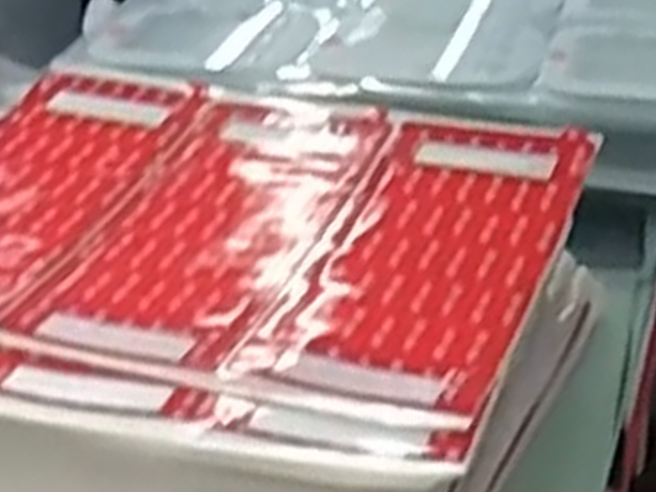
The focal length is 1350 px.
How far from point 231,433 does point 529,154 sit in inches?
8.66

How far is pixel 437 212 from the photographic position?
611 millimetres

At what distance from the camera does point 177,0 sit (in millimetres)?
875

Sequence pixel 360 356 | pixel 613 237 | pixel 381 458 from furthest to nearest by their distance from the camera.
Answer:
1. pixel 613 237
2. pixel 360 356
3. pixel 381 458

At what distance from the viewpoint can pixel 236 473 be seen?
495 millimetres

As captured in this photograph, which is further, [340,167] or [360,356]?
[340,167]

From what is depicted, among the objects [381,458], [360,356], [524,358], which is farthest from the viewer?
[524,358]

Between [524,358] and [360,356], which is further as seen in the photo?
[524,358]

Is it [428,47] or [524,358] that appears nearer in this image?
[524,358]

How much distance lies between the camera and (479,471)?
0.541m

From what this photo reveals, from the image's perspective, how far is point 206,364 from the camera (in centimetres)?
53.8

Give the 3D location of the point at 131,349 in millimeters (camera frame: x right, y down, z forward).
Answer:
(-77, 41, 545)

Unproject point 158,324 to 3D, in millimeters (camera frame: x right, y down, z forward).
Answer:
(-68, 32, 560)

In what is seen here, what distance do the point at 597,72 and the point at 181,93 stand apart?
0.742ft

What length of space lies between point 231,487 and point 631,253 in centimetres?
28.7

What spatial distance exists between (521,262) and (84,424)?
18.9cm

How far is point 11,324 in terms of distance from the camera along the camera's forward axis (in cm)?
56.8

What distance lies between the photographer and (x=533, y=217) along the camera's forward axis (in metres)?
0.598

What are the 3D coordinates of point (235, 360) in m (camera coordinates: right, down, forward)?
(-0.036, 0.045, 0.538)

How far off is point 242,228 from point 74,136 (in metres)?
0.132

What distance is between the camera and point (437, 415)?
493 mm

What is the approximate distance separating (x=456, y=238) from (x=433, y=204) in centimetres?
3.0

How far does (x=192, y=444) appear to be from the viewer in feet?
1.624
